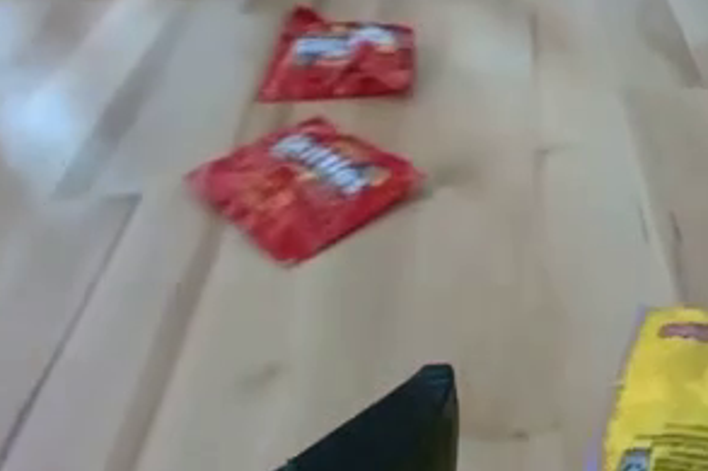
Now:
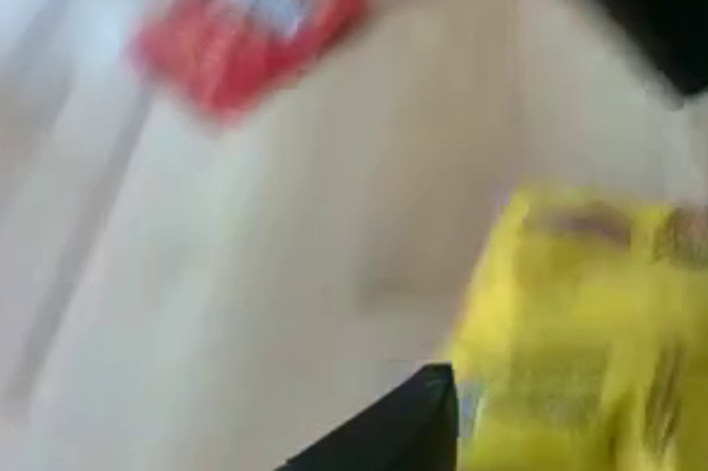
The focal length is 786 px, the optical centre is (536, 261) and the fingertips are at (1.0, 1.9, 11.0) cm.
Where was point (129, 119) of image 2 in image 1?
[199, 246]
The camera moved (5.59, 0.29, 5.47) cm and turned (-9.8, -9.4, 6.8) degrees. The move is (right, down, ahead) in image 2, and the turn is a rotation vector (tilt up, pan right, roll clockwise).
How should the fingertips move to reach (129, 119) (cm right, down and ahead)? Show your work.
In image 1: (199, 246)
Lens distortion: small
Without the rotation = (199, 246) rotated by (9.8, 9.4, -6.8) degrees = (332, 146)
Disparity in x = 332 - 129 = 203 px
Pixels from centre = 332 - 536 = -204 px
Depth = (focal length * move right - pixels from centre * move ahead) / disparity = (786 * 5.59 - (-204) * 5.47) / 203 = (4393.74 - (-1115.88)) / 203 = 5509.62 / 203 = 27.1 cm
Right of the camera ≈ -14.2 cm
Down from the camera ≈ -4.9 cm
Offset = (right, down, depth) - fingertips = (-14.2, -4.9, 27.1) - (1.0, 1.9, 11.0) = (-15.2, -6.8, 16.1) cm
Between the fingers? no
